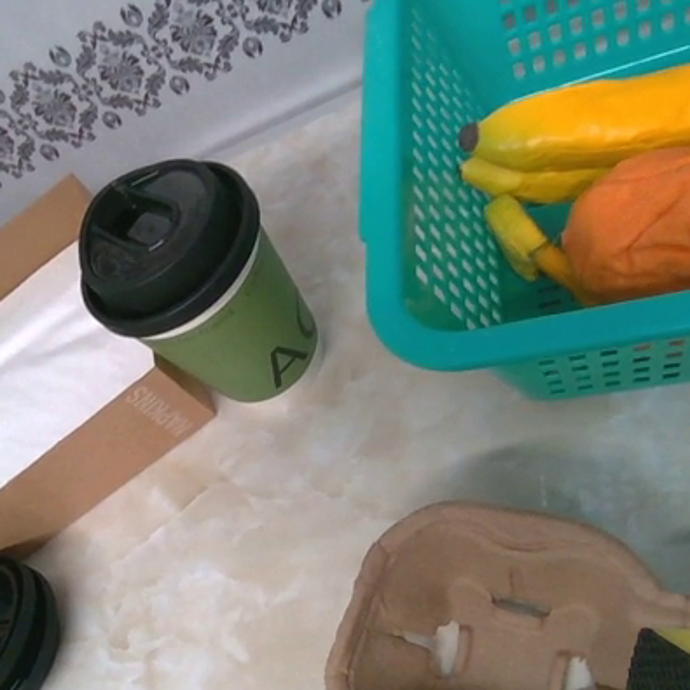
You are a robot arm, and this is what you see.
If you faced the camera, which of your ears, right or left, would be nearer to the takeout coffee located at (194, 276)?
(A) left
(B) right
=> (B)
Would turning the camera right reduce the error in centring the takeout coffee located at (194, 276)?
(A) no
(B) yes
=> (A)
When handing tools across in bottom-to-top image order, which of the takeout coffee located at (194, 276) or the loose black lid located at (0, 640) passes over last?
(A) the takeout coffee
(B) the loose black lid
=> (A)
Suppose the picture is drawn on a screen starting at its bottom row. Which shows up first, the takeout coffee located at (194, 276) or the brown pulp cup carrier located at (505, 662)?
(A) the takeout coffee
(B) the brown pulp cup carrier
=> (B)
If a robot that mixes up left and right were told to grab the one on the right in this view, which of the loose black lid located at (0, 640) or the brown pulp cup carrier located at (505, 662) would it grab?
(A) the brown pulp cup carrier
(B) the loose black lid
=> (B)
